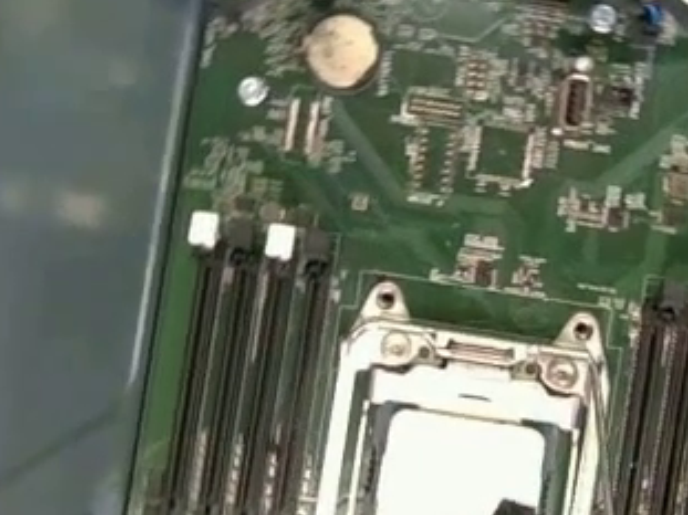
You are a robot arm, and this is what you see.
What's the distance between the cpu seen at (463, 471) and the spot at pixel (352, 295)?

5.7 cm.

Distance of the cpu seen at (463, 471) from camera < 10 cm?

No.

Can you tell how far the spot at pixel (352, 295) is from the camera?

24.9 cm.

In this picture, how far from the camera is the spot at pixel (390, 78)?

24.6 cm.

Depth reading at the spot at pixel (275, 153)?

25.0 cm.

